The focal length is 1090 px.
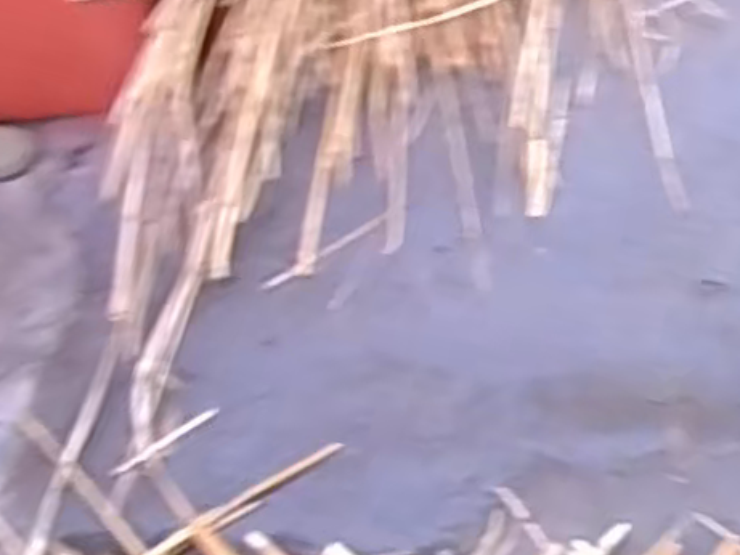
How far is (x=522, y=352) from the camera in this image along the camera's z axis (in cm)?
120.4

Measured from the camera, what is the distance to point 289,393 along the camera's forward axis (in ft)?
4.07

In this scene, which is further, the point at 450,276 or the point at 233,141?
the point at 233,141

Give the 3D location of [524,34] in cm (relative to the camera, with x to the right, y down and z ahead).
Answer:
(21.4, -33.9, 148.4)

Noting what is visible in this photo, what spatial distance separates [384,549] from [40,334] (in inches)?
20.92

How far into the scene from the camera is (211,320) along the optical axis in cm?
129.8

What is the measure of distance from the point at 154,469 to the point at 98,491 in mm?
60

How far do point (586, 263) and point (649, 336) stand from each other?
0.12 meters

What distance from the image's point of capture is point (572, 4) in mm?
1527

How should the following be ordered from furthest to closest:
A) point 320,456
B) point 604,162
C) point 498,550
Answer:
point 604,162, point 320,456, point 498,550

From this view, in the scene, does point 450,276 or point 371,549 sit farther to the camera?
point 450,276

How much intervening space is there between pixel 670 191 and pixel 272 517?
583mm

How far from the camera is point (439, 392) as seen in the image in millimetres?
1210

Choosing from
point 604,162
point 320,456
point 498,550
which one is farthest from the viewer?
point 604,162

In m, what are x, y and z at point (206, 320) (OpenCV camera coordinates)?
(-0.187, 0.048, 1.299)

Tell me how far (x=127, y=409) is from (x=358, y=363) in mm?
258

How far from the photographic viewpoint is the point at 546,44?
1.46m

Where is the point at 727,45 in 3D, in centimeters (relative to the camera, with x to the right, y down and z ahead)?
(49.1, -31.8, 143.3)

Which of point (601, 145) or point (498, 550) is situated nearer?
point (498, 550)

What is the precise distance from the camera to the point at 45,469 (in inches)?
48.67

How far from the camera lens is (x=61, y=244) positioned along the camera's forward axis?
1471mm

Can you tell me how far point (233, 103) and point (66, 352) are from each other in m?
0.37

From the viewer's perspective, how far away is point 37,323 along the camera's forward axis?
1.40m
